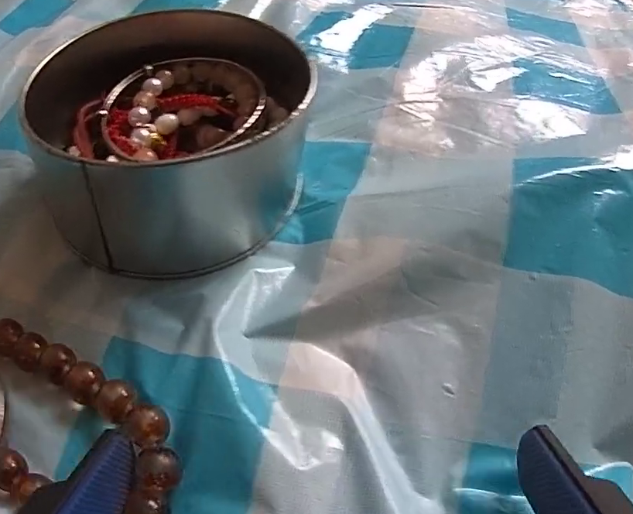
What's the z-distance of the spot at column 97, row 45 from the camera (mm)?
158
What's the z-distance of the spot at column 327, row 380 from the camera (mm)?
126
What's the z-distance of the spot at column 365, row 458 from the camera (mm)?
112
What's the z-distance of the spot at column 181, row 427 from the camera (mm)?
110
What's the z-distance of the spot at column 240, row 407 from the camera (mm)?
114
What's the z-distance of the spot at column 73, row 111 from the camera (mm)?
153
